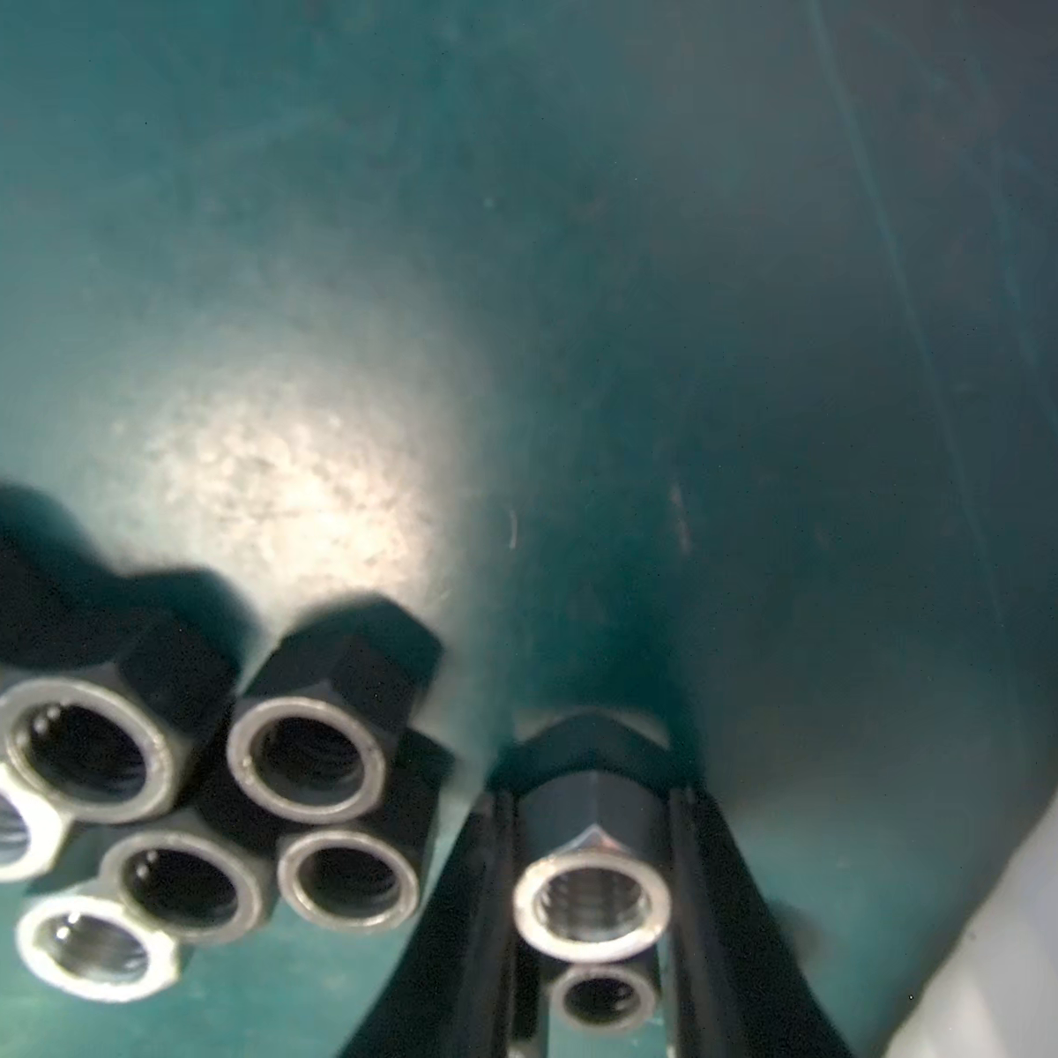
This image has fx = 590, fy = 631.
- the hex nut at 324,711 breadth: 2.1 centimetres
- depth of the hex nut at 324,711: 7.4 centimetres
